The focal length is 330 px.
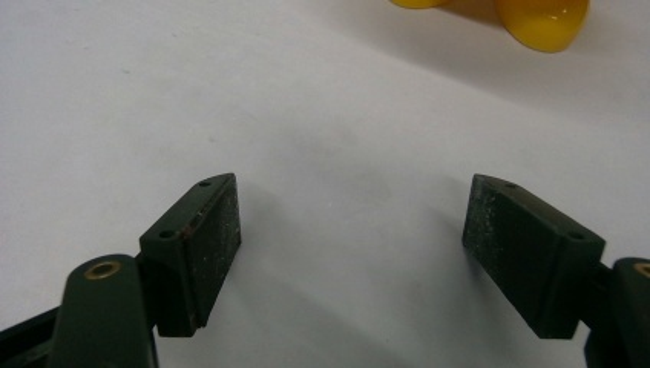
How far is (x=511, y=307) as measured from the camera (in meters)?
0.096

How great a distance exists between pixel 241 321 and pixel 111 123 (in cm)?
9.1

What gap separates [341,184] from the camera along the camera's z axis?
0.114 meters

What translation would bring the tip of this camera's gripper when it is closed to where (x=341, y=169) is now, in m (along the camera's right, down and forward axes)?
(-0.003, -0.014, 0.005)

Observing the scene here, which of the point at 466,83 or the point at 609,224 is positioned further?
the point at 466,83

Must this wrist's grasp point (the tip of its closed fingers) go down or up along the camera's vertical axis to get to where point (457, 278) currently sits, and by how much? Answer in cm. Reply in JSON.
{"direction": "down", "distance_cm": 2.0}

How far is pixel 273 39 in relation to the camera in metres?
0.147

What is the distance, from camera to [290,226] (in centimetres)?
10.7

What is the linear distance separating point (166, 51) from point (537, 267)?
0.509 feet

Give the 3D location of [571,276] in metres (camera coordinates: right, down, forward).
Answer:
(0.047, 0.018, 0.063)

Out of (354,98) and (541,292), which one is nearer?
(541,292)

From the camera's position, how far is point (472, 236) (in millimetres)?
94

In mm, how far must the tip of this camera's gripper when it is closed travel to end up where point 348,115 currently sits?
38

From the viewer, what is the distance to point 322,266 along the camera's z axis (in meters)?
0.101

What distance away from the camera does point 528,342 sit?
0.092 meters

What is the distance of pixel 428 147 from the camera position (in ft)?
0.397

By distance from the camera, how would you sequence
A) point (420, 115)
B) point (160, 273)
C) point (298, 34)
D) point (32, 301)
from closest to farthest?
1. point (160, 273)
2. point (32, 301)
3. point (420, 115)
4. point (298, 34)

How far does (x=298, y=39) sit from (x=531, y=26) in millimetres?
100

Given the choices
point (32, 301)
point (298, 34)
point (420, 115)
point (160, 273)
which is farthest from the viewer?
point (298, 34)

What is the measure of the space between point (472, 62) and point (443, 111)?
3.2 centimetres

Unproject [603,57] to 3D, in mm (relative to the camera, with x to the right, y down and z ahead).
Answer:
(121, -55, 143)

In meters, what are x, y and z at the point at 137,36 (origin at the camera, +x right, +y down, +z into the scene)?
(-0.084, -0.067, 0.149)

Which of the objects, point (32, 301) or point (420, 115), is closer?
point (32, 301)

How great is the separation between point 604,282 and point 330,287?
6.4 centimetres

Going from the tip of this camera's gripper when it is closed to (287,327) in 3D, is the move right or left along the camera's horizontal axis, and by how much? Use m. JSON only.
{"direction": "left", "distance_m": 0.019}

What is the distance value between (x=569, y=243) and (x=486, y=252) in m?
0.023

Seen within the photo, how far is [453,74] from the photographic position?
5.41 inches
